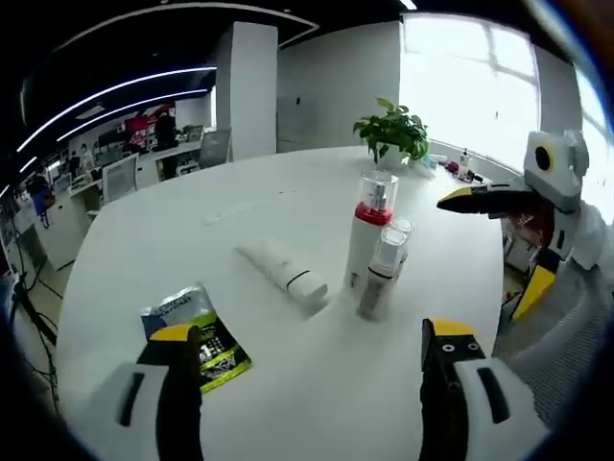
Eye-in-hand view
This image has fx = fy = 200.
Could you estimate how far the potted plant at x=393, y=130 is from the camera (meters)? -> It's about 0.784 m away.
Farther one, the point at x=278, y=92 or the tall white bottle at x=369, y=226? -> I'd go with the point at x=278, y=92.
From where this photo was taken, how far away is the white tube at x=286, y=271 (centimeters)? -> Estimated at 27.4 cm.
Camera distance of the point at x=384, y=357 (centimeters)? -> 18.7 cm or so.
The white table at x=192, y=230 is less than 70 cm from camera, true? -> Yes.
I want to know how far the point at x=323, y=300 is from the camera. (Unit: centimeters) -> About 26.4 cm from the camera.
